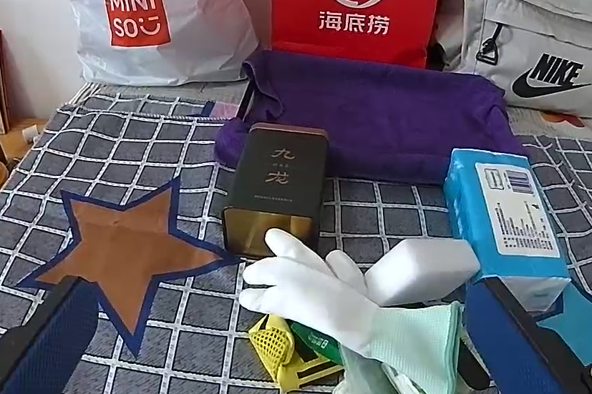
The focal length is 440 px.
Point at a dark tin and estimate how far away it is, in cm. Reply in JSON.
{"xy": [276, 186], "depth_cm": 36.5}
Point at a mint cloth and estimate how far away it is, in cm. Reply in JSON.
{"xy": [423, 349], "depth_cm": 25.2}
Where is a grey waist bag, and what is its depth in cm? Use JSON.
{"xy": [534, 47], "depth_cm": 55.2}
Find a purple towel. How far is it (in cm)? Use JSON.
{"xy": [376, 115], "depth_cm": 55.4}
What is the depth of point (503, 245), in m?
0.33
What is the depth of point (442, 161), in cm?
43.9
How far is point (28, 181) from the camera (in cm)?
43.0
